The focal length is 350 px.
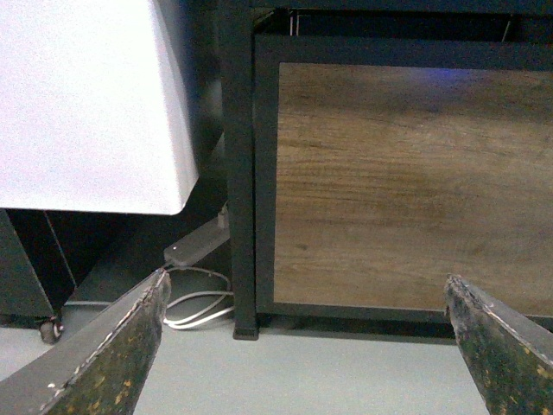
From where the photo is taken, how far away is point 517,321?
7.8 cm

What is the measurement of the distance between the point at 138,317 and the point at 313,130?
1.223ft

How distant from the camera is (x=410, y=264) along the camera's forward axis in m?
0.532

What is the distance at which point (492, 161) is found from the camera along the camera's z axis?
430 mm

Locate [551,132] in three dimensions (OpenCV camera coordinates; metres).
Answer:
(0.328, -0.094, 0.407)

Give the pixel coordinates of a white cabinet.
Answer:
(87, 104)

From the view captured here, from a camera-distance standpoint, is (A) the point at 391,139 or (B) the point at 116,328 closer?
(B) the point at 116,328

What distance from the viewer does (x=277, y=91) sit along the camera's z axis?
403mm

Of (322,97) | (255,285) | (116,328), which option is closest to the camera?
(116,328)

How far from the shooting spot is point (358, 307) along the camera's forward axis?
603 millimetres

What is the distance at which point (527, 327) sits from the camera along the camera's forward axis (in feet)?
0.248

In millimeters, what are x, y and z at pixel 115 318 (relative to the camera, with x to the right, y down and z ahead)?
(-36, 24, 76)

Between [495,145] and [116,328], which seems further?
[495,145]

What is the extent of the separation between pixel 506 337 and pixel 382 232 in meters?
0.438

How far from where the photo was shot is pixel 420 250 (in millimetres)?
515

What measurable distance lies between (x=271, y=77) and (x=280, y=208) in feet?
0.583

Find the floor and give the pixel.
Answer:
(346, 373)

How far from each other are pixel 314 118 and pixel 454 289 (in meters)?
0.346

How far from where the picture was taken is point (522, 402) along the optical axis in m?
0.073
